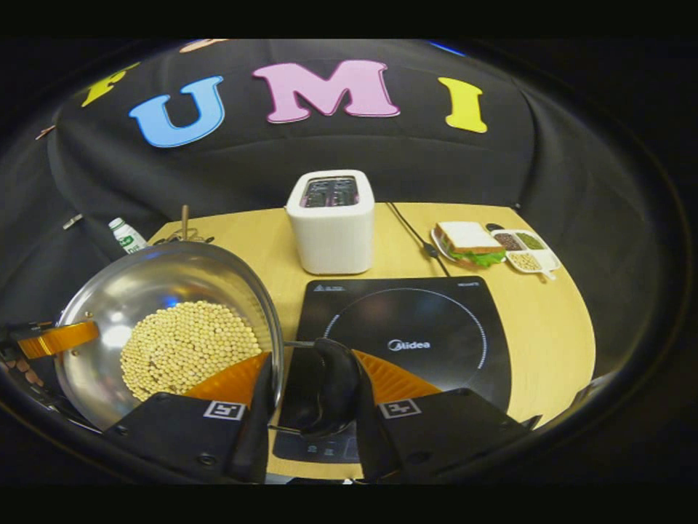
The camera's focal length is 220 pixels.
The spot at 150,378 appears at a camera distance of 0.11m.
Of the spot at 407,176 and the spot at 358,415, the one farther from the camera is the spot at 407,176.
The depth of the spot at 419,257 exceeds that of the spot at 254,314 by 0.23m.
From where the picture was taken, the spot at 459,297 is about 0.28m away.
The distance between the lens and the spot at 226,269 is 0.17m.
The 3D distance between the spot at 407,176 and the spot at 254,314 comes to 0.62m.
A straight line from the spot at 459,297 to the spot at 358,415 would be 0.26m long.
